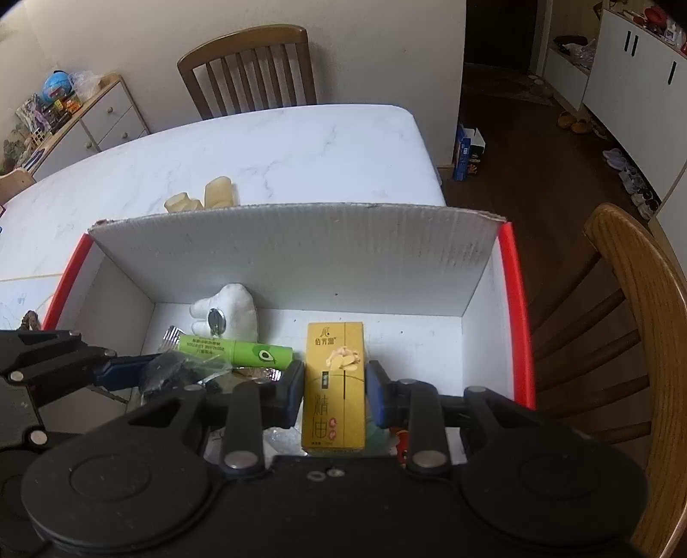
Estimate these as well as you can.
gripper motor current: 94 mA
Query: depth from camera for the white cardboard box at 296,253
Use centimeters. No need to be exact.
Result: 19 cm
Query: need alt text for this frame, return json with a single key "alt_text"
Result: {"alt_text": "Black robot gripper holding a yellow carton over an open white box with red edges"}
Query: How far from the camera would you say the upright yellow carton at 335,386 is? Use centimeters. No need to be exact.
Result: 13 cm
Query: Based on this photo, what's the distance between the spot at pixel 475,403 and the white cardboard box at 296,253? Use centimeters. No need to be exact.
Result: 14 cm
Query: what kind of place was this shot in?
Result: a home dining area
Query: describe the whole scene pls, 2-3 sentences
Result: A black gripper has its jaws either side of a yellow carton at an open box holding a green tube and other small items. Behind it are a pale table and wooden chairs. White cabinets and shoes are visible along the right side of the room.
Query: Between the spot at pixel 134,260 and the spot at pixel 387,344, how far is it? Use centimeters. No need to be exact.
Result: 20 cm
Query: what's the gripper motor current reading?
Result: The gripper motor current is 94 mA.
